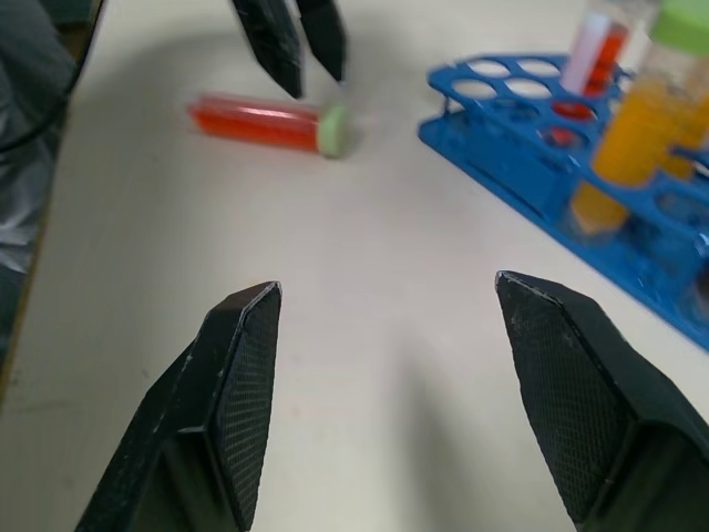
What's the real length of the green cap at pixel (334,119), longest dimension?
Approximately 0.034 m.
